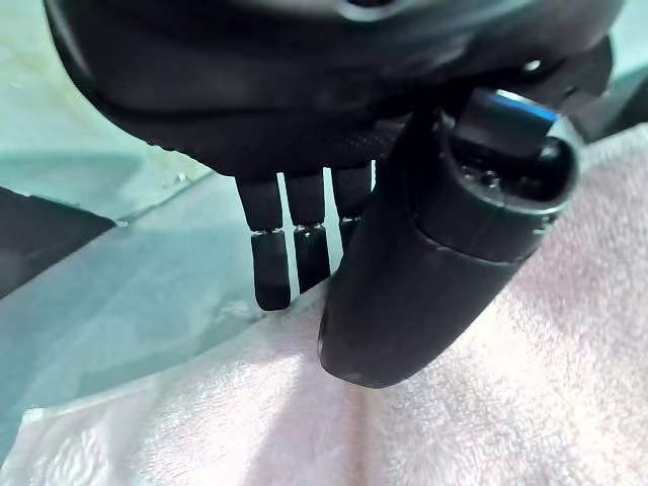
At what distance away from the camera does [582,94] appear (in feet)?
0.154

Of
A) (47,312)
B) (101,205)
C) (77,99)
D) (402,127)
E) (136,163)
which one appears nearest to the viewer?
(402,127)

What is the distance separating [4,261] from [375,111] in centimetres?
44.9

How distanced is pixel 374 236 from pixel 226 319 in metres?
0.206

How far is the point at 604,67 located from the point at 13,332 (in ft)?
1.788

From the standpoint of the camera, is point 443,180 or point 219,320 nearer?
point 443,180

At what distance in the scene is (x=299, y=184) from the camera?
0.119 metres

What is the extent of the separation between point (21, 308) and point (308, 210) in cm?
44.2

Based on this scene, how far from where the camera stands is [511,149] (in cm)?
4.7

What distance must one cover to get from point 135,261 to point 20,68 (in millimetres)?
179

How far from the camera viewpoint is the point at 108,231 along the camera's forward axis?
0.319 meters

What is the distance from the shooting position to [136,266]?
29.4 centimetres

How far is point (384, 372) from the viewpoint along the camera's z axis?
0.083 meters

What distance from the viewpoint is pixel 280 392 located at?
0.376ft

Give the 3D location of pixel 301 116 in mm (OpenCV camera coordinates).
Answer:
(-7, -26, 57)

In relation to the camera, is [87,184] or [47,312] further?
[47,312]

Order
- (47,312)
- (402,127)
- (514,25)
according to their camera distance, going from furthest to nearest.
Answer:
(47,312)
(402,127)
(514,25)

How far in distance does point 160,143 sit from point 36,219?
1.022ft

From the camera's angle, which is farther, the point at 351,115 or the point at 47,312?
the point at 47,312

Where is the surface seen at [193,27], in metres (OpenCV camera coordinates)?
(-0.019, -0.030, 0.041)

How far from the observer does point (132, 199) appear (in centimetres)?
28.1

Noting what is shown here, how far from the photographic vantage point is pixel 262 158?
7.3 centimetres

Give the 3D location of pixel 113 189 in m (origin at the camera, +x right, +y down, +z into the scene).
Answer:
(-0.191, -0.055, 0.261)
